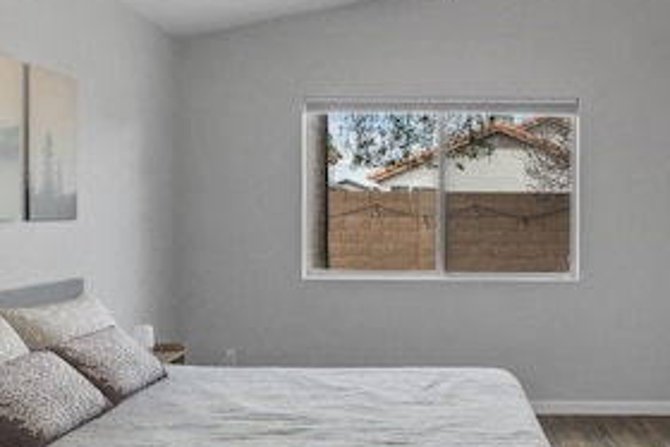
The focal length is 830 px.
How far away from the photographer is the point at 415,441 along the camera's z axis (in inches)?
99.9

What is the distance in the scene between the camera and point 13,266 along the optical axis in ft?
11.6

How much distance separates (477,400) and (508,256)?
2356 millimetres

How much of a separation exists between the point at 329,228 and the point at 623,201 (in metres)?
1.87

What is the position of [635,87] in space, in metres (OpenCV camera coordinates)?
(1.86, -0.85, 4.95)

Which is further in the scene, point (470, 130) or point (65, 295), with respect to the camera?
point (470, 130)

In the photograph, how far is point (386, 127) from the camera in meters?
5.33

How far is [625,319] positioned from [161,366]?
2893 mm

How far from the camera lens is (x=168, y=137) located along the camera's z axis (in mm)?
5252

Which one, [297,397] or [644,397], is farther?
[644,397]

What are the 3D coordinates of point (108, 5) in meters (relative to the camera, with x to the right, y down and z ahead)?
(-1.13, -1.10, 4.38)

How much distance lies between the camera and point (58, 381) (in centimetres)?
280

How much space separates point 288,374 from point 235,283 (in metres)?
1.81

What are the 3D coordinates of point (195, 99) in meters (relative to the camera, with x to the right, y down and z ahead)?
(-0.86, -0.78, 5.36)

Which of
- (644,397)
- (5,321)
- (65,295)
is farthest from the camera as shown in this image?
(644,397)

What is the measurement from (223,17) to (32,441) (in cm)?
314

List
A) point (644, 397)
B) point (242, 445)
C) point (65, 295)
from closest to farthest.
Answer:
point (242, 445) < point (65, 295) < point (644, 397)

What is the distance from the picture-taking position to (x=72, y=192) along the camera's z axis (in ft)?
13.1

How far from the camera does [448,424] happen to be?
2.70 m

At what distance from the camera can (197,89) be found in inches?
211

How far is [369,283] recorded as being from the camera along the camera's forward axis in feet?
17.2

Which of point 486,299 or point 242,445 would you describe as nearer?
point 242,445

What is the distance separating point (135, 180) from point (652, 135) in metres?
3.07
